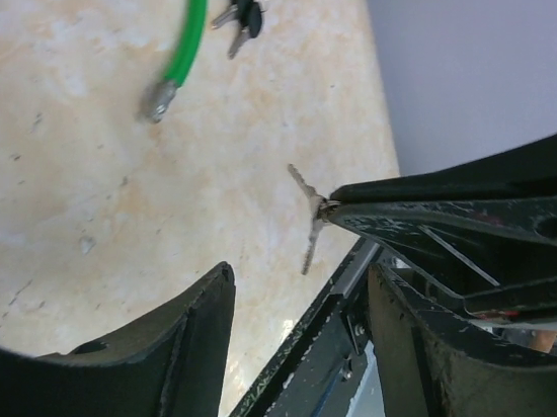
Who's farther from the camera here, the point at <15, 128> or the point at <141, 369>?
The point at <15, 128>.
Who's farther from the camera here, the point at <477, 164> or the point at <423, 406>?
The point at <477, 164>.
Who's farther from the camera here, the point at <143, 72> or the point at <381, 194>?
The point at <143, 72>.
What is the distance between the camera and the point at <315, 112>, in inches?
Approx. 17.9 in.
